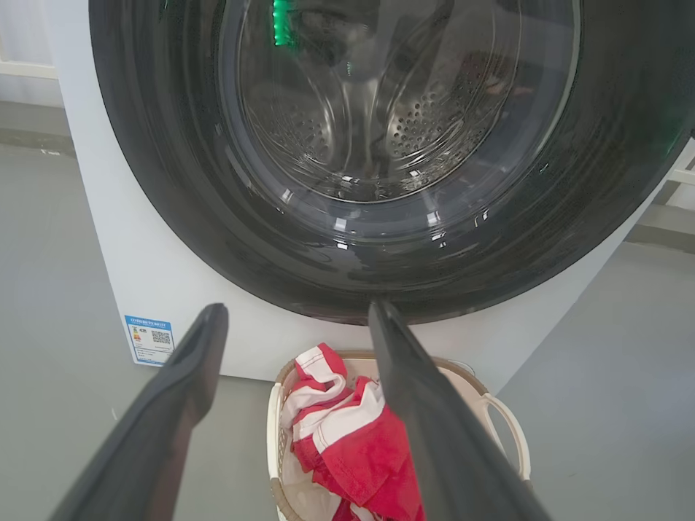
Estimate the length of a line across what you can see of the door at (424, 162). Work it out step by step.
Actual size: about 46.7 cm
Opposite edges: (128, 162), (674, 162)
Size in pixels = 674 - 128 = 546 px
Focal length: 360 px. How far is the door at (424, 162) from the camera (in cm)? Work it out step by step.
Depth = focal length * actual size / size in pixels = 360 * 46.7 / 546 = 30.8 cm
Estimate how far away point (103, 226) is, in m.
0.423
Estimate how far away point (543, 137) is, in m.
0.313
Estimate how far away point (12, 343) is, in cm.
60.4
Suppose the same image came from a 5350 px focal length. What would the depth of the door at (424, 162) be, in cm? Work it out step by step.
Depth = focal length * actual size / size in pixels = 5350 * 46.7 / 546 = 457.6 cm
